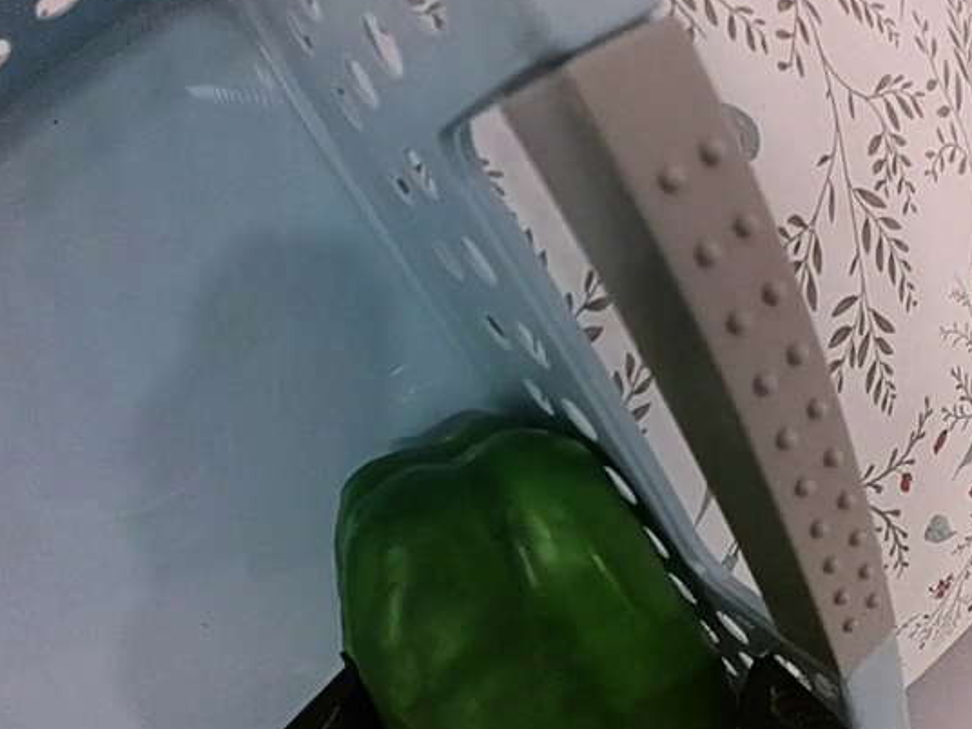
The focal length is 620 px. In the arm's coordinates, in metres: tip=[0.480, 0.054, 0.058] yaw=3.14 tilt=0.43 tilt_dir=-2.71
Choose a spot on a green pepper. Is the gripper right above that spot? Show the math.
Green pepper: at (541, 673)
Where the gripper would land: (558, 690)
Error right in the picture ~ -0.006 m
Error up in the picture ~ 0.015 m
Picture right, in the arm's axes = (cos(yaw), sin(yaw)) = (cos(3.14), sin(3.14)) = (-1.000, 0.002)
Picture up, in the arm's axes = (-sin(yaw), cos(yaw)) = (-0.002, -1.000)
Move = error right * picture right + error up * picture up = -0.006 * (-1.000, 0.002) + 0.015 * (-0.002, -1.000) = (0.006, -0.015) m
New position = tip + move = (0.480, 0.054) + (0.006, -0.015) = (0.486, 0.039) m
Distance to move = sqrt(0.006**2 + (-0.015)**2) = 0.016 m
Lined up (within 0.02 m)? 0.016 < 0.02, so yes
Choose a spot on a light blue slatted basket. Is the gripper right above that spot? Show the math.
Light blue slatted basket: at (251, 265)
Where the gripper would land: (558, 690)
Error right in the picture ~ -0.039 m
Error up in the picture ~ 0.069 m
Picture right, in the arm's axes = (cos(yaw), sin(yaw)) = (cos(3.14), sin(3.14)) = (-1.000, 0.002)
Picture up, in the arm's axes = (-sin(yaw), cos(yaw)) = (-0.002, -1.000)
Move = error right * picture right + error up * picture up = -0.039 * (-1.000, 0.002) + 0.069 * (-0.002, -1.000) = (0.039, -0.069) m
New position = tip + move = (0.480, 0.054) + (0.039, -0.069) = (0.519, -0.015) m
Distance to move = sqrt(0.039**2 + (-0.069)**2) = 0.079 m
Lined up (within 0.02 m)? 0.079 >= 0.02, so no
